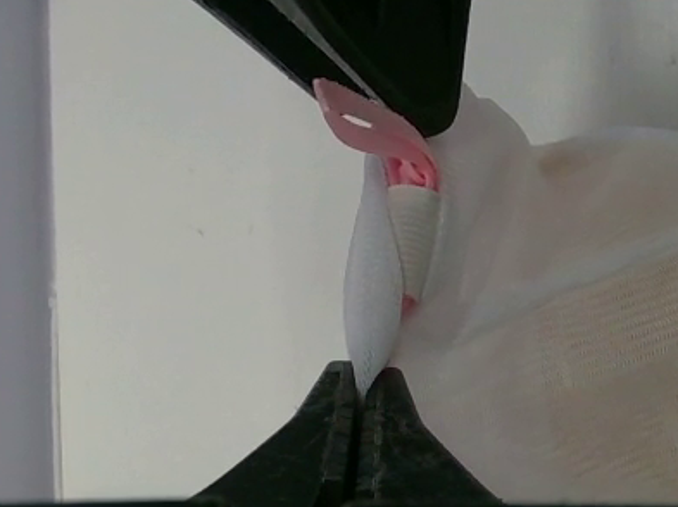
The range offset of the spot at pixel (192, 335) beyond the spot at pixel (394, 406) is 0.36 m.
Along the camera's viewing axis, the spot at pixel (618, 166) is 0.21 m out.
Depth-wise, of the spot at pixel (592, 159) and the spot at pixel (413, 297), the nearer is the spot at pixel (413, 297).
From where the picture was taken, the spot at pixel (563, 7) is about 0.31 m away.
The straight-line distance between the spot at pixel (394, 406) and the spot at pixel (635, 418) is 0.12 m.
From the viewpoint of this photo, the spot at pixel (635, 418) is 0.19 m away.
